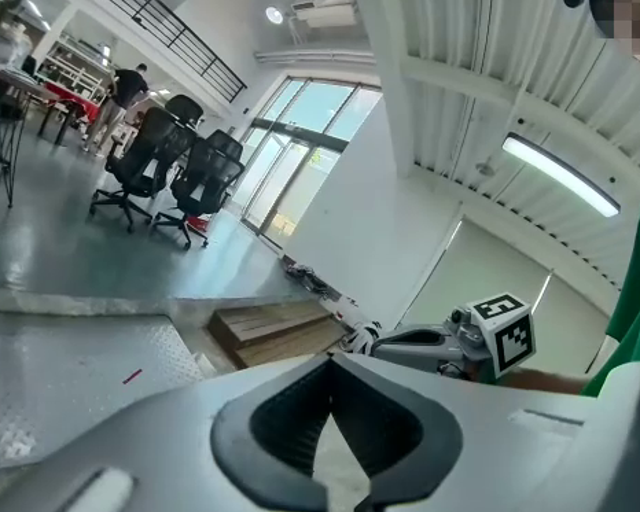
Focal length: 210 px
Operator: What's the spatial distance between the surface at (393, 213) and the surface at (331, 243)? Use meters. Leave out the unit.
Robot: 1.14
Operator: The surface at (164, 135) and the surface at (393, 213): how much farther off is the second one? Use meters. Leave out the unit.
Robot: 1.89
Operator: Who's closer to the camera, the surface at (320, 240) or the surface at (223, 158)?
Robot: surface at (223, 158)
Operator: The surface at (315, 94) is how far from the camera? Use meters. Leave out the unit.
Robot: 4.70
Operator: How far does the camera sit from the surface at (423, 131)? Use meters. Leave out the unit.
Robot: 2.18
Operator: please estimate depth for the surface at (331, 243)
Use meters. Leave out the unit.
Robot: 3.52
